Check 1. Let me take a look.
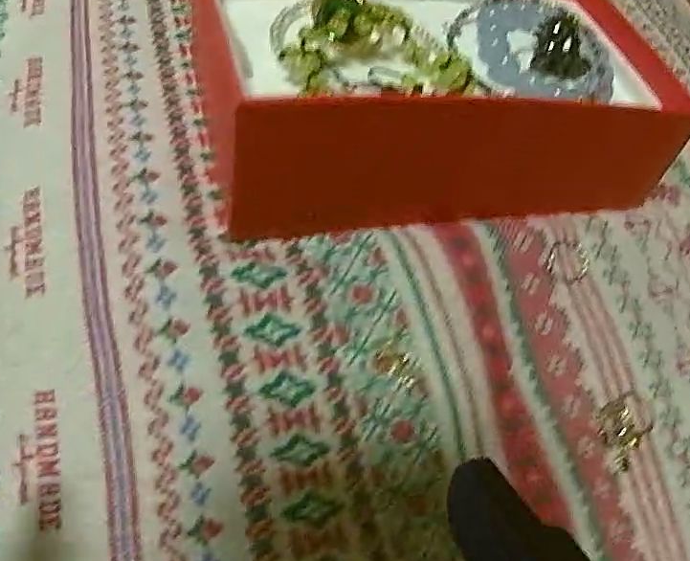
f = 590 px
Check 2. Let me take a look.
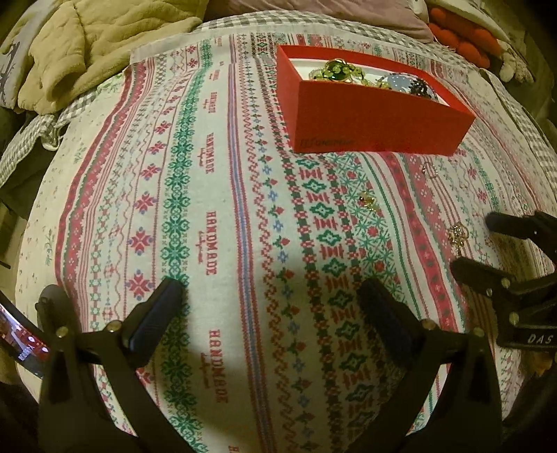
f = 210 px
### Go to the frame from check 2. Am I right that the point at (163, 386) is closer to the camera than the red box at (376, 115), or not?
Yes.

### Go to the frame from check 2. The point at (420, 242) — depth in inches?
4.6 in.

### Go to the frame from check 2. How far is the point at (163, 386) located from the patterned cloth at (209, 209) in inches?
4.4 in.

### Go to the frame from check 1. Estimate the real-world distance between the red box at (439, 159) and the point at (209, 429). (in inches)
4.0 in.

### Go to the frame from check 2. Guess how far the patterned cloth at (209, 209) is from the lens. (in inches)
5.1 in.

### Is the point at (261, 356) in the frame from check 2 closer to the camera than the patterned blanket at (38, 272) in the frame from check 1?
Yes.

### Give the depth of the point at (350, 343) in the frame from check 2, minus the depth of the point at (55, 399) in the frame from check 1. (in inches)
-2.3 in.

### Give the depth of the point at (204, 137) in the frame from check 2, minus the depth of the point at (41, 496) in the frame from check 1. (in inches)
1.1 in.

